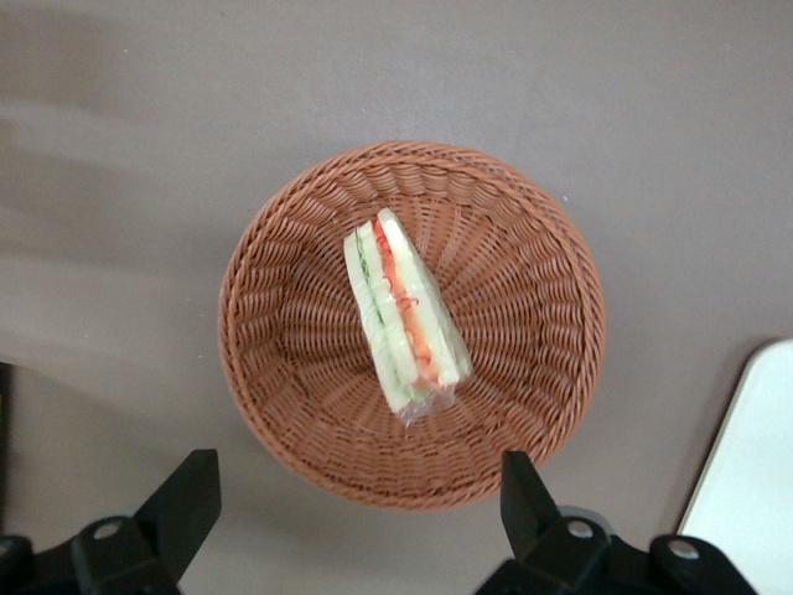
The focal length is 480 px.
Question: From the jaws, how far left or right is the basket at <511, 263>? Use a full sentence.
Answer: The left/right gap between the gripper fingers and the basket at <511, 263> measures 10.4 cm right.

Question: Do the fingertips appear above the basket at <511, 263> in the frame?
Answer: No.

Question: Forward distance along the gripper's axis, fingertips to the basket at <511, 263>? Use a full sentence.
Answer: Looking down the gripper's axis, the fingertips are behind the basket at <511, 263> by 23.6 cm.

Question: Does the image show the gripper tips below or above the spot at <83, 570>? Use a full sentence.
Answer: The gripper tips appear above the spot at <83, 570> in the image.

